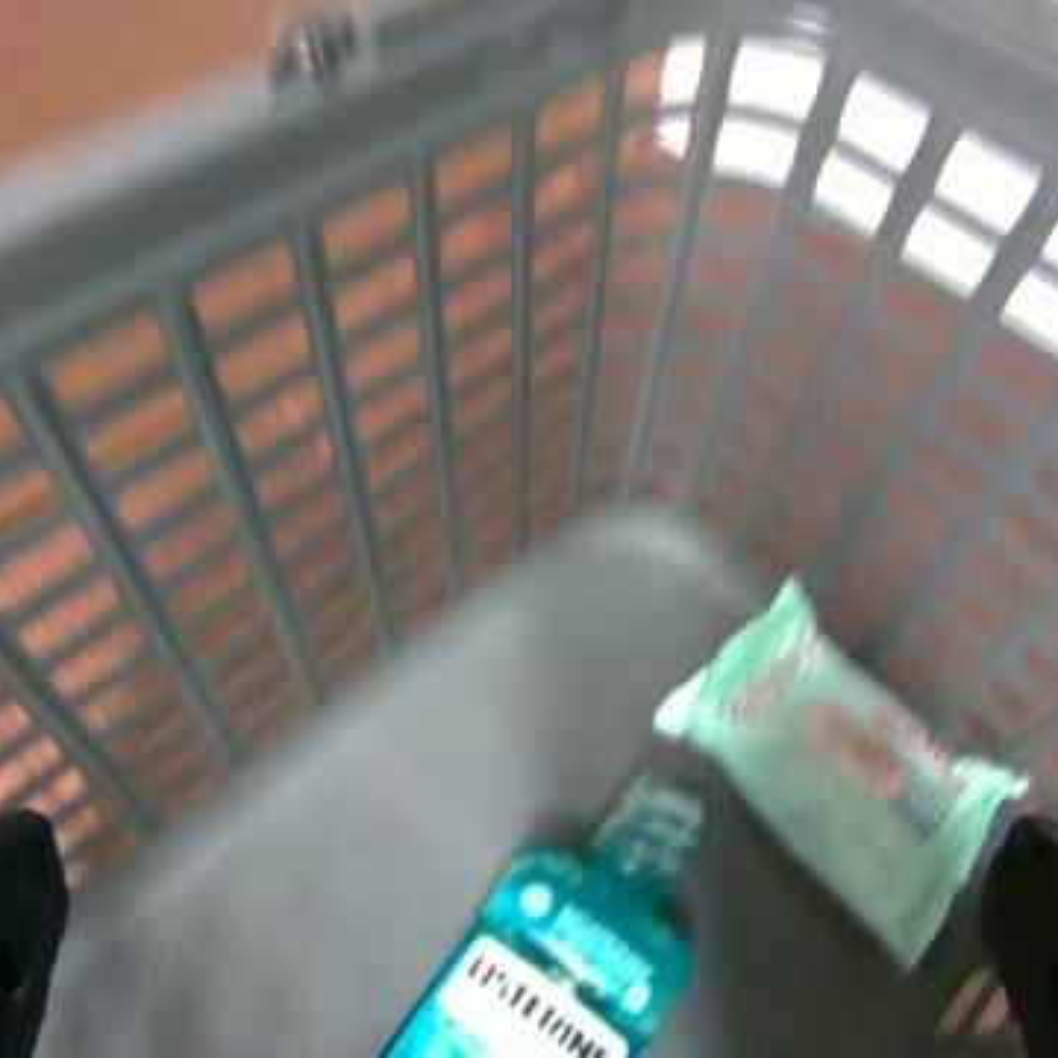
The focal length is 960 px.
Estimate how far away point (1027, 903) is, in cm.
8.5
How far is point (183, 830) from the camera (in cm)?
35.1
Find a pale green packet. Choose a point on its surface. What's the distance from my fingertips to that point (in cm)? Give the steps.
Where the fingertips would meet: pixel (509, 868), depth ≈ 9.5 cm
Pale green packet: pixel (880, 806), depth ≈ 34.0 cm
Ahead = object depth − fingertip depth = 34.0 − 9.5 = 24.5 cm
Right of the fingertips ≈ 13.0 cm
Down from the fingertips ≈ 6.5 cm
Distance = √(ahead² + right² + down²) = √(24.5² + 13.0² + 6.5²) = 28.5 cm
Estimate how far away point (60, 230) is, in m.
0.188
